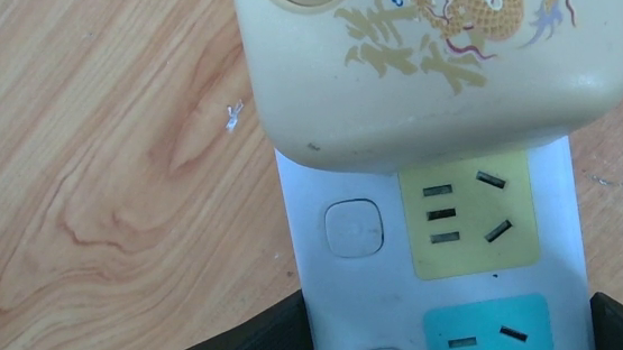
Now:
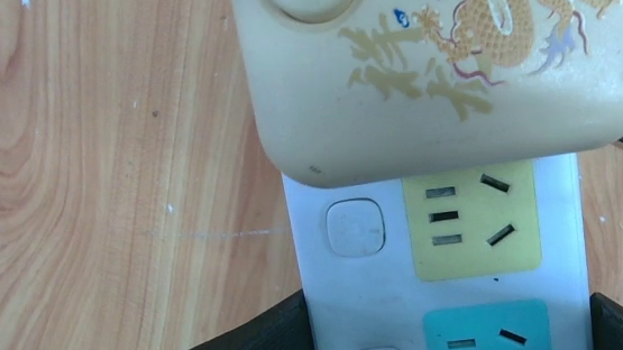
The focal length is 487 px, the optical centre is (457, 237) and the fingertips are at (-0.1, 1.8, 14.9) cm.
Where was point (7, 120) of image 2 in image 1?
[152, 207]
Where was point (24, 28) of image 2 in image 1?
[216, 144]
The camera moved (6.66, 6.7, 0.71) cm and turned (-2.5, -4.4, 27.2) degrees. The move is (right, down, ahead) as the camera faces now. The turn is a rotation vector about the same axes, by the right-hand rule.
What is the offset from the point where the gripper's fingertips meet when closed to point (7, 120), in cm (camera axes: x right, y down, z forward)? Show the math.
Match in image 1: (152, 207)
Lens distortion: small
Corrected for the turn = (152, 207) rotated by (2.5, 4.4, -27.2) degrees = (215, 316)
Disparity in x = 215 - 7 = 208 px
Pixels from centre = 215 - 457 = -242 px
Depth = (focal length · move right - pixels from centre · move ahead) / disparity = (487 · 6.66 - (-242) · 0.71) / 208 = (3243.42 - (-171.82)) / 208 = 3415.24 / 208 = 16.4 cm
Right of the camera ≈ -15.4 cm
Down from the camera ≈ -4.0 cm
Offset = (right, down, depth) - fingertips = (-15.4, -4.0, 16.4) - (-0.1, 1.8, 14.9) = (-15.3, -5.8, 1.5) cm
Between the fingers? no
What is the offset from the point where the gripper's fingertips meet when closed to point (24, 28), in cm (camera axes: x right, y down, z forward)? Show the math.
Match in image 1: (216, 144)
Lens distortion: small
Corrected for the turn = (216, 144) rotated by (2.5, 4.4, -27.2) degrees = (239, 235)
Disparity in x = 239 - 24 = 215 px
Pixels from centre = 239 - 457 = -218 px
Depth = (focal length · move right - pixels from centre · move ahead) / disparity = (487 · 6.66 - (-218) · 0.71) / 215 = (3243.42 - (-154.78)) / 215 = 3398.2 / 215 = 15.8 cm
Right of the camera ≈ -14.3 cm
Down from the camera ≈ -6.9 cm
Offset = (right, down, depth) - fingertips = (-14.3, -6.9, 15.8) - (-0.1, 1.8, 14.9) = (-14.2, -8.7, 0.9) cm
Between the fingers? no
